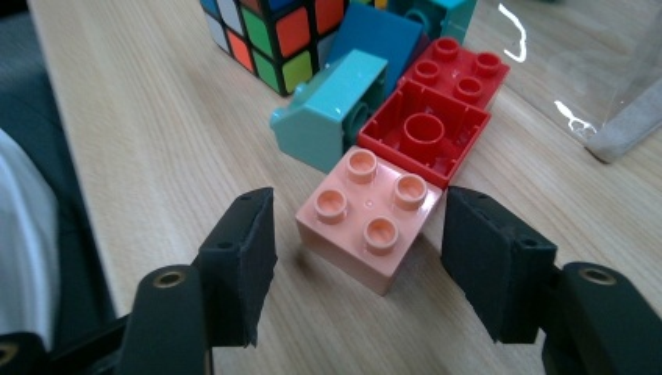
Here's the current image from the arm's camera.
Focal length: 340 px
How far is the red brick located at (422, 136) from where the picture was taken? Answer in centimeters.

11.6 centimeters or so.

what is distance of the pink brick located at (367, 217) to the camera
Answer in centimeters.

It's roughly 9.7 centimeters from the lens.

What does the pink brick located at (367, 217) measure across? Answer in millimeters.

About 30 millimeters across.

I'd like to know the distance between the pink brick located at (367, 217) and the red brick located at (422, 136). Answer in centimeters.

The distance is about 3.8 centimeters.

